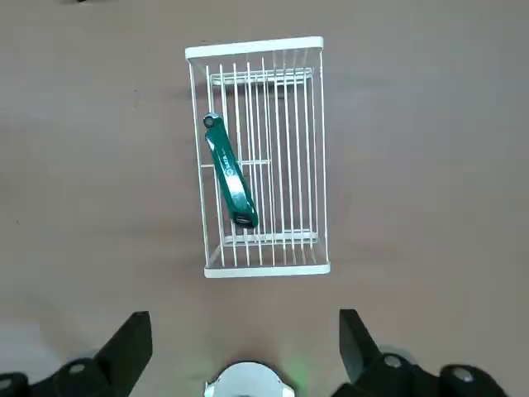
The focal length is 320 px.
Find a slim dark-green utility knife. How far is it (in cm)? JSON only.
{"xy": [235, 192], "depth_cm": 43.4}
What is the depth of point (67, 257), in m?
0.648
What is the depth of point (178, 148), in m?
0.604
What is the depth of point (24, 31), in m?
0.586
